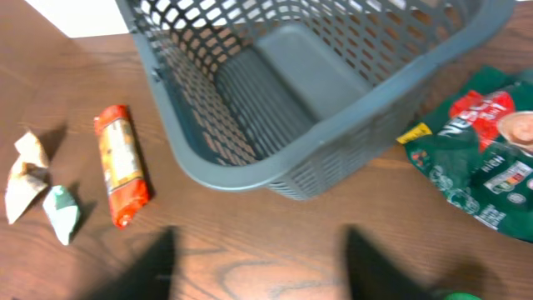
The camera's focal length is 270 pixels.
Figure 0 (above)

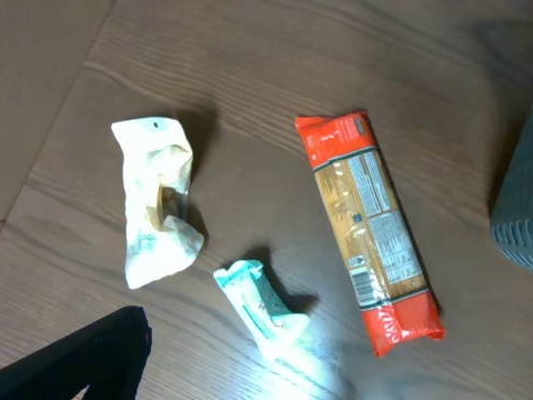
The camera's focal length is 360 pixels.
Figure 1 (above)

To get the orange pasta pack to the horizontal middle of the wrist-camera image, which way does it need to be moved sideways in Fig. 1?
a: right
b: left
b
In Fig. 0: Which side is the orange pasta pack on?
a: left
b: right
a
